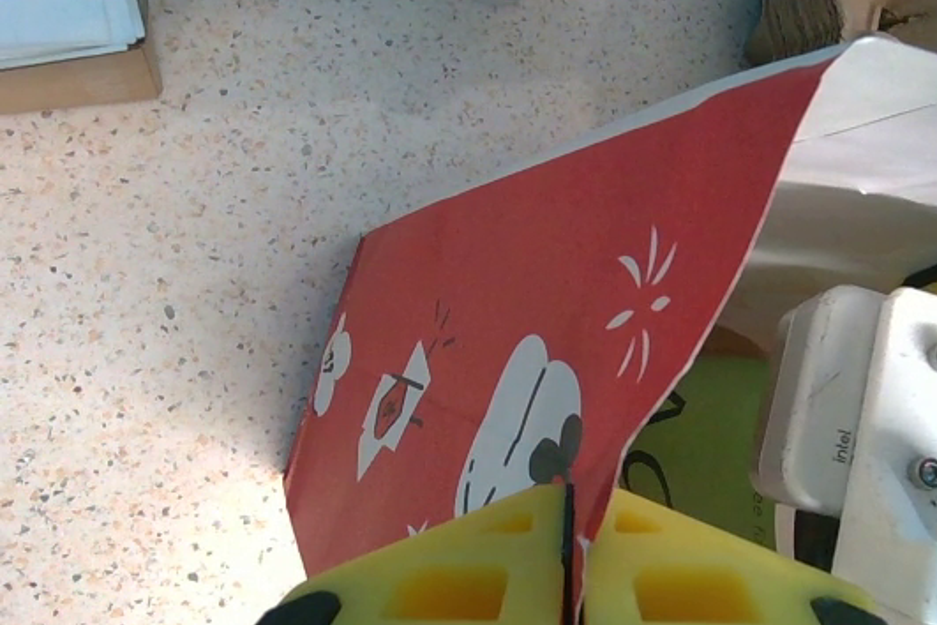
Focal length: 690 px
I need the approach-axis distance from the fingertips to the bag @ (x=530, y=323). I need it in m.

about 0.03m

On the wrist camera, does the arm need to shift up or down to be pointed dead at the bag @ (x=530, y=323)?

up

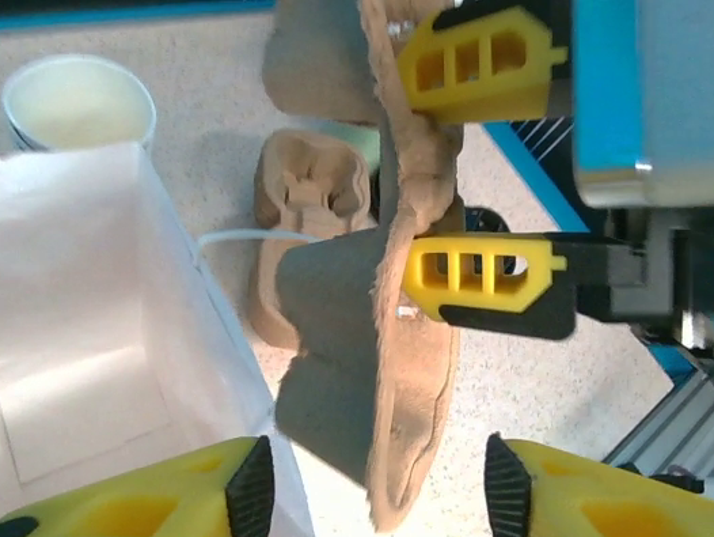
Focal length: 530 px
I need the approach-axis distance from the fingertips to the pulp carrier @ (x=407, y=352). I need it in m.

about 0.09m

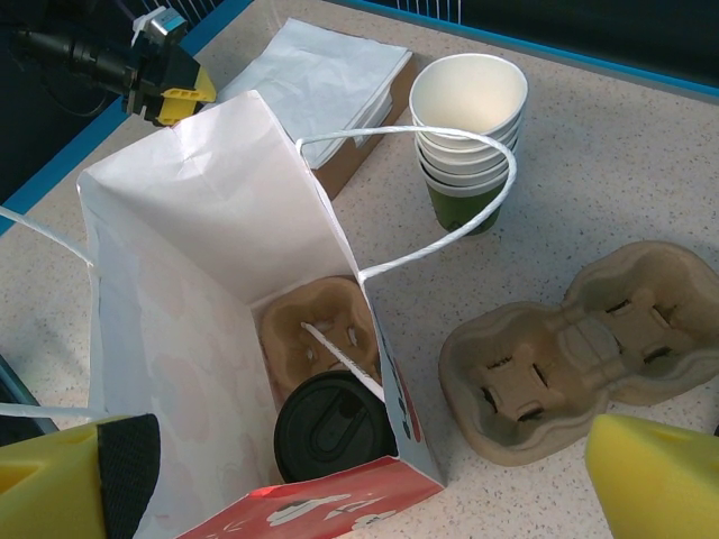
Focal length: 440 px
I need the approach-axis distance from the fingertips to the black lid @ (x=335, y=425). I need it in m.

about 0.15m

